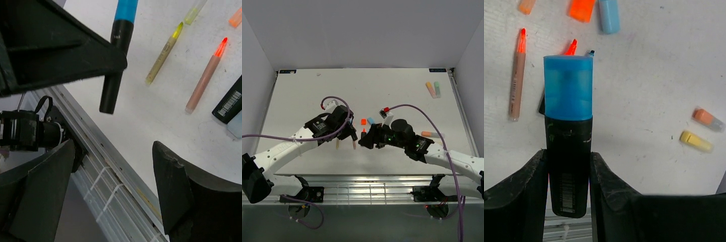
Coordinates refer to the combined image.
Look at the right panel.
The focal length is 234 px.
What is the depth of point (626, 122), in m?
0.38
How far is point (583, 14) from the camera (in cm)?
27.8
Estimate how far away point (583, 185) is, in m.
0.15
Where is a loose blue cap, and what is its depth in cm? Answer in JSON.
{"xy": [609, 14], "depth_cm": 28.8}
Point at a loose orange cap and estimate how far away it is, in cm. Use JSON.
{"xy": [581, 4], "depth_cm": 27.3}
